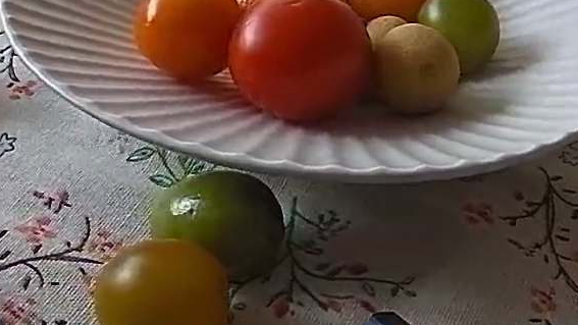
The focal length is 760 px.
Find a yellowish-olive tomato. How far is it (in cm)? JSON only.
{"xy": [161, 298], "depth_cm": 16.3}
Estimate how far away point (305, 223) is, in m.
0.203
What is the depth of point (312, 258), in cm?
19.3
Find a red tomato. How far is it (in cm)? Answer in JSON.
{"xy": [299, 54], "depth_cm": 19.4}
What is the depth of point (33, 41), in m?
0.205
